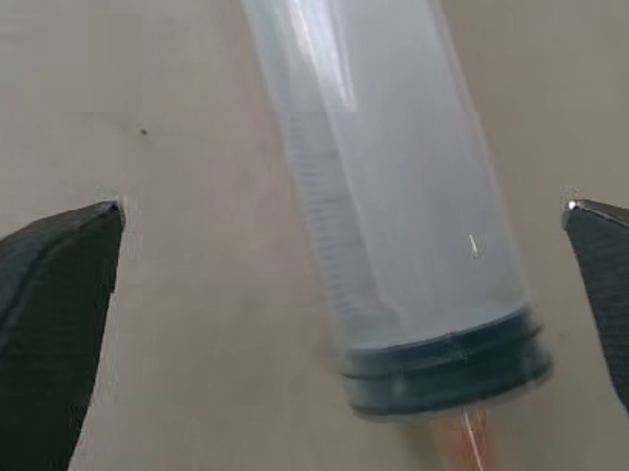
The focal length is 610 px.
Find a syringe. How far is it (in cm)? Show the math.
Location: (382, 154)
Opposite edges: (279, 125), (461, 75)
Size in pixels = sqrt((461 - 279)^2 + (125 - 75)^2) = 189 px
True size ≈ 4.3 cm
Distance from the camera = focal length * true size / size in pixels = 610 * 4.3 / 189 = 13.9 cm
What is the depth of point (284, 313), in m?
0.124
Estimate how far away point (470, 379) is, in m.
0.109
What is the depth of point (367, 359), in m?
0.118
